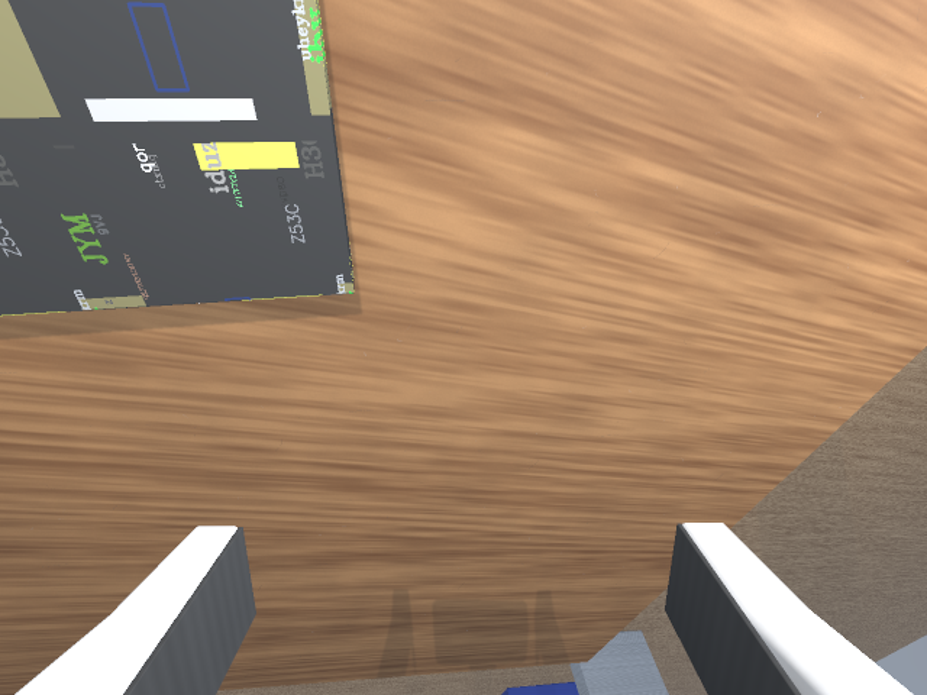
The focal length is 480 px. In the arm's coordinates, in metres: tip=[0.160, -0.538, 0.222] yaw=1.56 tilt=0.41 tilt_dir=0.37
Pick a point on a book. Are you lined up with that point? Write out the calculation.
Book: at (167, 155)
Going straight down, the gripper lands at: (400, 212)
Gap right in the picture ≈ -0.079 m
Gap up in the picture ≈ 0.032 m
Picture right, in the arm's axes = (cos(yaw), sin(yaw)) = (cos(1.56), sin(1.56)) = (0.011, 1.000)
Picture up, in the arm's axes = (-sin(yaw), cos(yaw)) = (-1.000, 0.011)
Move = gap right * picture right + gap up * picture up = -0.079 * (0.011, 1.000) + 0.032 * (-1.000, 0.011) = (-0.033, -0.079) m
Goal = tip + move = (0.160, -0.538) + (-0.033, -0.079) = (0.127, -0.617) m
Distance to move = sqrt((-0.033)^2 + (-0.079)^2) = 0.086 m
Lined up (within 0.02 m)? 0.086 >= 0.02, so no
